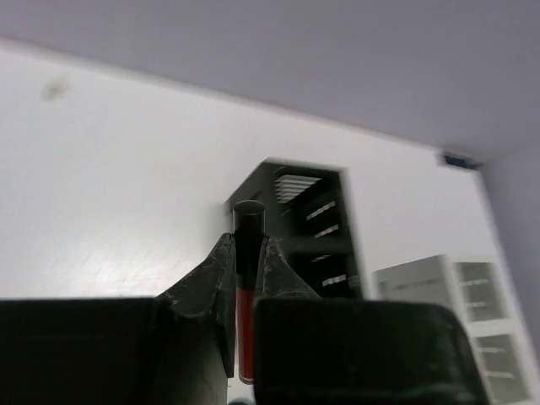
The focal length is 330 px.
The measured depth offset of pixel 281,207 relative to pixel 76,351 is 31 cm.
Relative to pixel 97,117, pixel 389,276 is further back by 7 cm.
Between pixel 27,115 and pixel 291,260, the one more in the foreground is pixel 291,260.
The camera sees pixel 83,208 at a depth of 39 cm.
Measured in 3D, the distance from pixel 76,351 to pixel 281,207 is 31 cm.
